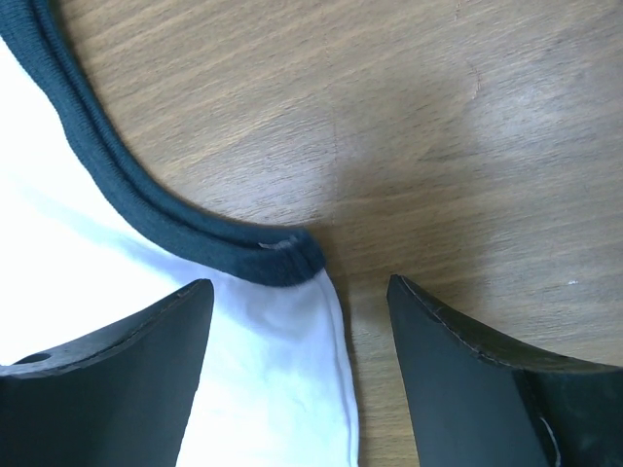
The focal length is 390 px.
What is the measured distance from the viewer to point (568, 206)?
0.128 meters

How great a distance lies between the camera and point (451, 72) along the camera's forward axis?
5.06 inches

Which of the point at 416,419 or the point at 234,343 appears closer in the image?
the point at 416,419

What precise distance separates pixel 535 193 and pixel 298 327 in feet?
0.344

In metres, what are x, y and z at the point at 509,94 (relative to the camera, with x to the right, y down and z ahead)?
(0.064, -0.046, 0.125)

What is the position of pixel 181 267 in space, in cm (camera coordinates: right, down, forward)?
(-6.1, 1.4, 17.7)

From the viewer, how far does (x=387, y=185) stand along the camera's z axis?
143mm

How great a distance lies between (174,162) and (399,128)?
3.76 inches

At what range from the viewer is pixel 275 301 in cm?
16.7

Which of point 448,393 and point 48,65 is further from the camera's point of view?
point 48,65

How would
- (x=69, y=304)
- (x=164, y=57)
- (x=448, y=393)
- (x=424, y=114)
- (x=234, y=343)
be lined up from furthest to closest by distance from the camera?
1. (x=69, y=304)
2. (x=234, y=343)
3. (x=164, y=57)
4. (x=424, y=114)
5. (x=448, y=393)

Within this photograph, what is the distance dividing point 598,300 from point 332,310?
96 millimetres

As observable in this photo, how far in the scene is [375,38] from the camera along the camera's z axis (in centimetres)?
13.2

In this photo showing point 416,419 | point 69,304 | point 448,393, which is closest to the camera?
point 448,393

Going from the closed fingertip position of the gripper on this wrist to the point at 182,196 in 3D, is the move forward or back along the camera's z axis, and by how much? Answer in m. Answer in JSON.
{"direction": "forward", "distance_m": 0.020}

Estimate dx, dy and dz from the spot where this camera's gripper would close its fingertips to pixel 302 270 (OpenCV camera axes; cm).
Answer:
(0.1, -0.5, 1.0)

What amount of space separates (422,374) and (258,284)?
0.084 metres

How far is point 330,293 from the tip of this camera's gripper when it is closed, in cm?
1.6

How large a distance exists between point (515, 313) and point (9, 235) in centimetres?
24.7

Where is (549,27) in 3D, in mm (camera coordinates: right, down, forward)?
(73, -65, 118)

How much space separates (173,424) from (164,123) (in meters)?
0.118

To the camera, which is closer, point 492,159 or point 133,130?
point 492,159

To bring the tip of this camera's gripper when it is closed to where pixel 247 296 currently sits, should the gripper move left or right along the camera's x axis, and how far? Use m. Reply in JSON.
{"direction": "left", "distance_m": 0.024}

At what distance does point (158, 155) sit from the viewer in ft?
0.549

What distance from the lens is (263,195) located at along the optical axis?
15.8cm

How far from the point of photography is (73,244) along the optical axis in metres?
0.190

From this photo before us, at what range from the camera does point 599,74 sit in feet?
0.385
